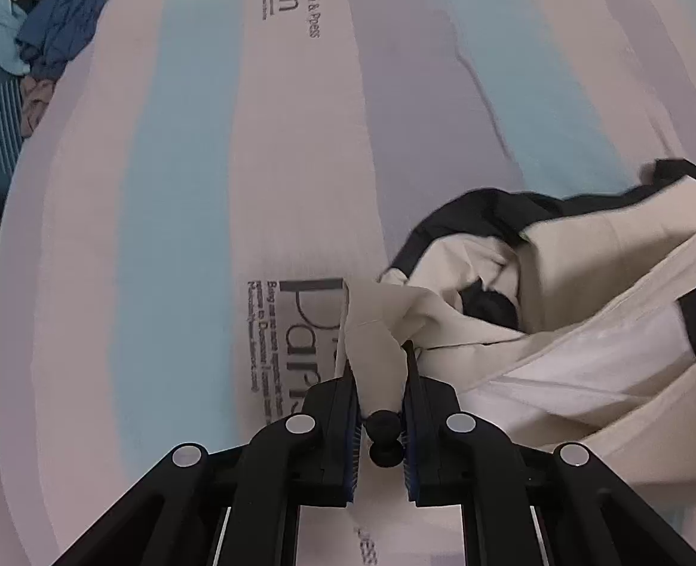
How far off is pixel (453, 17) from whoever took this picture in cm? Number only. -> 38.9
what depth is pixel (579, 21) at
I need it in cm. Number only. -> 37.9
What's the distance to pixel (265, 210) from the camera position in cm? Number only. -> 35.3
distance from pixel (265, 210) to pixel (579, 21) in cm? Number only. -> 55.0
